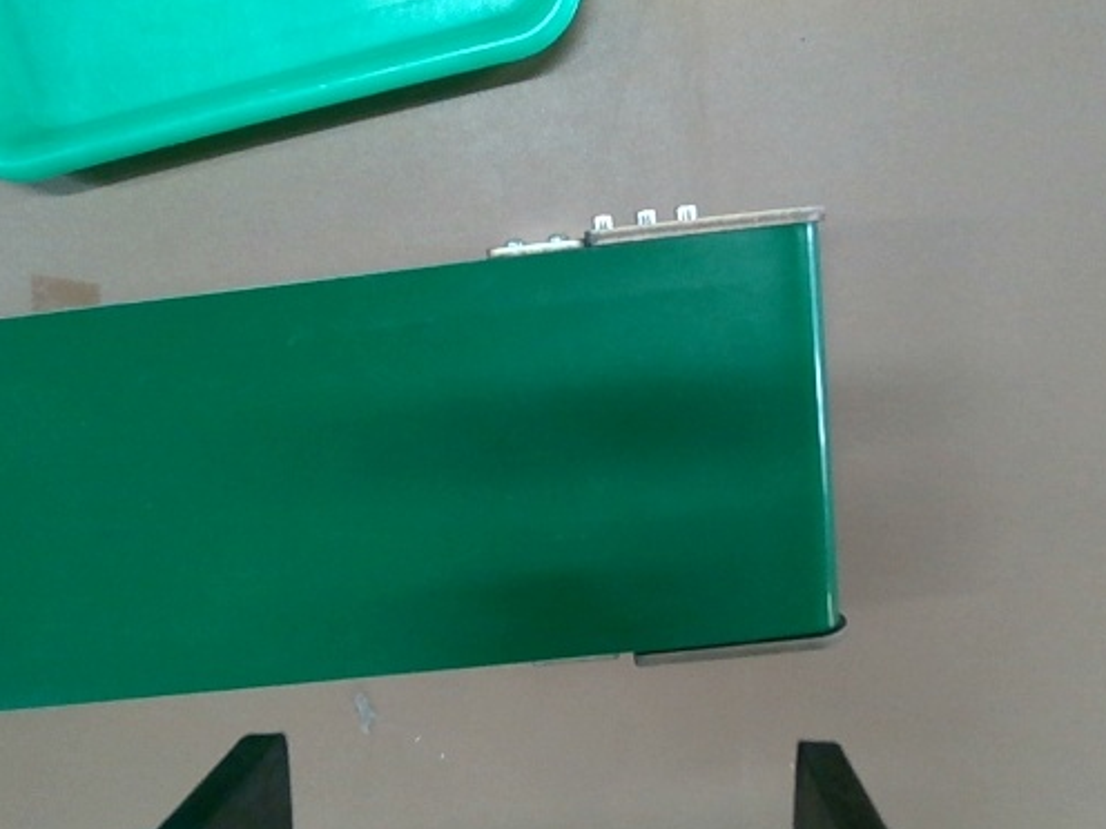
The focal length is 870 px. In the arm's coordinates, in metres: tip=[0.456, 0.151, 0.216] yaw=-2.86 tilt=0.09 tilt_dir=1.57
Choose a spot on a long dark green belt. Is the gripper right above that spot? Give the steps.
Long dark green belt: pixel (520, 457)
Where the gripper would land: (584, 528)
Gap right in the picture ≈ -0.023 m
Gap up in the picture ≈ 0.026 m
Picture right, in the arm's axes = (cos(yaw), sin(yaw)) = (cos(-2.86), sin(-2.86)) = (-0.961, -0.278)
Picture up, in the arm's axes = (-sin(yaw), cos(yaw)) = (0.278, -0.961)
Move = gap right × picture right + gap up × picture up = -0.023 × (-0.961, -0.278) + 0.026 × (0.278, -0.961) = (0.029, -0.019) m
New position = tip + move = (0.456, 0.151) + (0.029, -0.019) = (0.485, 0.132) m
Distance to move = √(0.029² + (-0.019)²) = 0.035 m
Lined up (within 0.02 m)? 0.035 ≥ 0.02, so no
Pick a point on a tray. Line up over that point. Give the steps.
Tray: pixel (74, 43)
Where the gripper would land: (584, 528)
Gap right in the picture ≈ -0.204 m
Gap up in the picture ≈ 0.183 m
Picture right, in the arm's axes = (cos(yaw), sin(yaw)) = (cos(-2.86), sin(-2.86)) = (-0.961, -0.278)
Picture up, in the arm's axes = (-sin(yaw), cos(yaw)) = (0.278, -0.961)
Move = gap right × picture right + gap up × picture up = -0.204 × (-0.961, -0.278) + 0.183 × (0.278, -0.961) = (0.247, -0.119) m
New position = tip + move = (0.456, 0.151) + (0.247, -0.119) = (0.703, 0.032) m
Distance to move = √(0.247² + (-0.119)²) = 0.274 m
Already lined up (within 0.02 m)? 0.274 ≥ 0.02, so no
